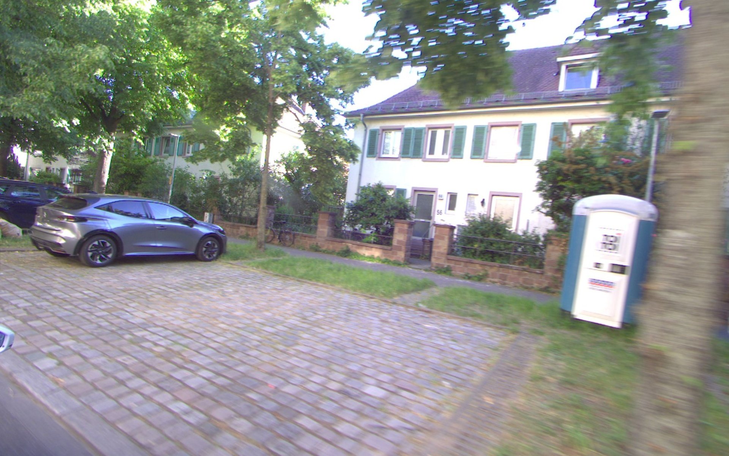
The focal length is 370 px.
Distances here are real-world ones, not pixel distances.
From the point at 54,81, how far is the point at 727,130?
9.13 metres

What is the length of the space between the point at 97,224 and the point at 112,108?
13.2 m

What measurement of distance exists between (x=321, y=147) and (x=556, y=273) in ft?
24.5

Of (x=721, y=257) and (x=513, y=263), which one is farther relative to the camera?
(x=513, y=263)

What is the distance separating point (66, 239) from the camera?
6.98 metres

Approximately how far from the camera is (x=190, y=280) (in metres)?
7.36

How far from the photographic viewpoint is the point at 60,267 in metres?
7.06

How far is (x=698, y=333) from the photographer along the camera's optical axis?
6.08ft

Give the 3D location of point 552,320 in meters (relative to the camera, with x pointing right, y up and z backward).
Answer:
(3.39, -1.44, -6.83)

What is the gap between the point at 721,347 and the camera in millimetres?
1856

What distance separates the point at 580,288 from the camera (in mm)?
6661

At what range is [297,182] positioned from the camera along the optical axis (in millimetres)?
19672

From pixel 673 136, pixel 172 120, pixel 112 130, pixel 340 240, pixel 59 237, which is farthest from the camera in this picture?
pixel 172 120

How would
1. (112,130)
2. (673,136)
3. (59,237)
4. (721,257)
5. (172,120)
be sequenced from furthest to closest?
(172,120), (112,130), (59,237), (673,136), (721,257)

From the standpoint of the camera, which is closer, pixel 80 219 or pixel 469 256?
pixel 80 219

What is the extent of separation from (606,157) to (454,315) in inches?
134

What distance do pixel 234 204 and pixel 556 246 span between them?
48.8 feet

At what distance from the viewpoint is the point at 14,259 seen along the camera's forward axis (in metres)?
7.41

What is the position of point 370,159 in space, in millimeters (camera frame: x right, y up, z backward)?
(192, 3730, -18428)

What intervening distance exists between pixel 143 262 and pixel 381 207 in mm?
7953

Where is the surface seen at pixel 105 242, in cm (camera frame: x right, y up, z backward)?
(-521, -9, -750)

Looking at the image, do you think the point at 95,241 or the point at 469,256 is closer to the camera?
the point at 95,241

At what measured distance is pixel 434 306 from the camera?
24.0 feet
